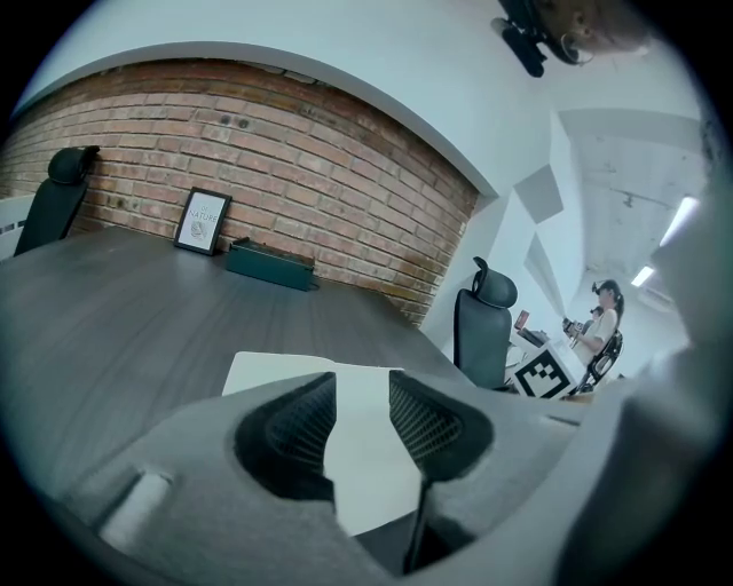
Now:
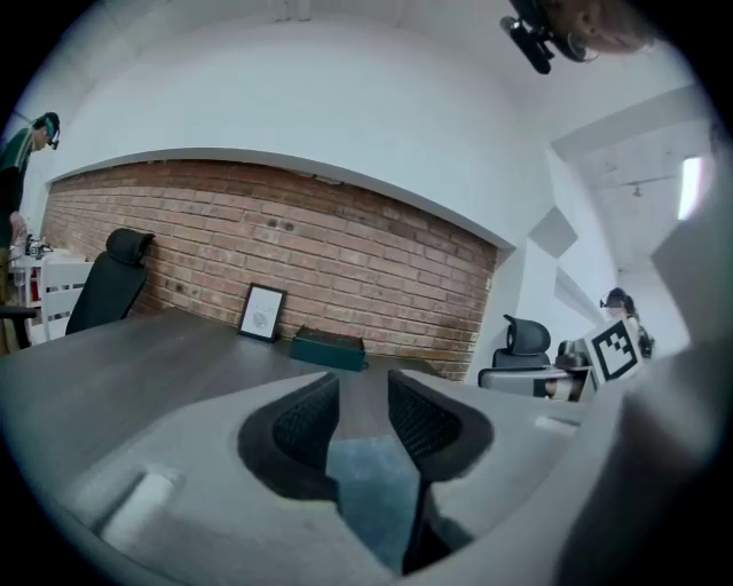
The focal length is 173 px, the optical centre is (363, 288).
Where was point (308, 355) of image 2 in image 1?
[247, 268]
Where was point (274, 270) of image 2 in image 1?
[219, 172]
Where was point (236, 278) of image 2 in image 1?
[178, 184]
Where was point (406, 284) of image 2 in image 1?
[372, 205]
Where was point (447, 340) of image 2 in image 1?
[410, 277]
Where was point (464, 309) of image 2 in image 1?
[432, 248]
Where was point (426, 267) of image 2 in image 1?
[399, 191]
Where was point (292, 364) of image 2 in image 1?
[227, 276]
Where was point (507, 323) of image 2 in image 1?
[476, 268]
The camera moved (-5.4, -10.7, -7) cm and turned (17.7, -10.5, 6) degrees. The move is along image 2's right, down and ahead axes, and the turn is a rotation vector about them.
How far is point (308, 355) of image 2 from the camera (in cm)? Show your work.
Same point in image 1: (247, 268)
Lens distortion: too large to triangulate
Depth ≈ 53.3 cm
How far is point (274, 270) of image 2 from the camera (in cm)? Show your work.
Same point in image 1: (219, 172)
Lens distortion: too large to triangulate
Depth ≈ 64.0 cm
